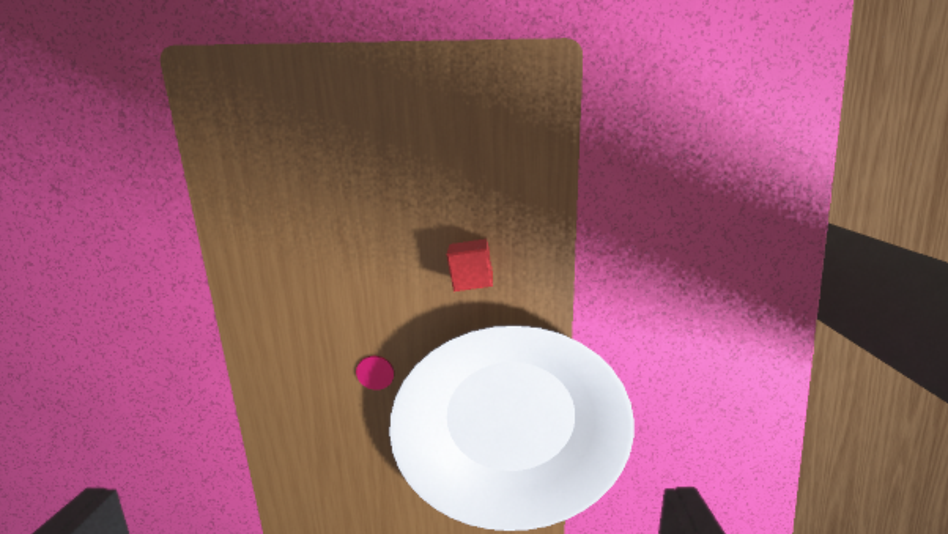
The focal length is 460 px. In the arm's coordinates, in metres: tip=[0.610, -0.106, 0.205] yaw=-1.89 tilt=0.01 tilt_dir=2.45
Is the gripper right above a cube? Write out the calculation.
Cube: at (470, 265)
Where the gripper would land: (455, 265)
Offset right in the image ≈ 0.008 m
Offset up in the image ≈ -0.001 m
Image right, in the arm's axes = (cos(yaw), sin(yaw)) = (cos(-1.89), sin(-1.89)) = (-0.314, -0.949)
Image up, in the arm's axes = (-sin(yaw), cos(yaw)) = (0.949, -0.314)
Move = offset right × image right + offset up × image up = 0.008 × (-0.314, -0.949) + (-0.001) × (0.949, -0.314) = (-0.003, -0.007) m
Target = tip + move = (0.610, -0.106) + (-0.003, -0.007) = (0.607, -0.113) m
Distance to move = √((-0.003)² + (-0.007)²) = 0.008 m
Lined up (within 0.02 m)? 0.008 < 0.02, so yes
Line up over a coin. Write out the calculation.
Coin: at (375, 372)
Where the gripper would land: (455, 265)
Offset right in the image ≈ -0.051 m
Offset up in the image ≈ -0.075 m
Image right, in the arm's axes = (cos(yaw), sin(yaw)) = (cos(-1.89), sin(-1.89)) = (-0.314, -0.949)
Image up, in the arm's axes = (-sin(yaw), cos(yaw)) = (0.949, -0.314)
Move = offset right × image right + offset up × image up = -0.051 × (-0.314, -0.949) + (-0.075) × (0.949, -0.314) = (-0.055, 0.072) m
Target = tip + move = (0.610, -0.106) + (-0.055, 0.072) = (0.555, -0.034) m
Distance to move = √((-0.055)² + 0.072²) = 0.091 m
Already lined up (within 0.02 m)? 0.091 ≥ 0.02, so no
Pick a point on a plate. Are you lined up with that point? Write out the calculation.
Plate: at (512, 427)
Where the gripper would land: (455, 265)
Offset right in the image ≈ 0.032 m
Offset up in the image ≈ -0.113 m
Image right, in the arm's axes = (cos(yaw), sin(yaw)) = (cos(-1.89), sin(-1.89)) = (-0.314, -0.949)
Image up, in the arm's axes = (-sin(yaw), cos(yaw)) = (0.949, -0.314)
Move = offset right × image right + offset up × image up = 0.032 × (-0.314, -0.949) + (-0.113) × (0.949, -0.314) = (-0.117, 0.005) m
Target = tip + move = (0.610, -0.106) + (-0.117, 0.005) = (0.493, -0.101) m
Distance to move = √((-0.117)² + 0.005²) = 0.117 m
Lined up (within 0.02 m)? 0.117 ≥ 0.02, so no
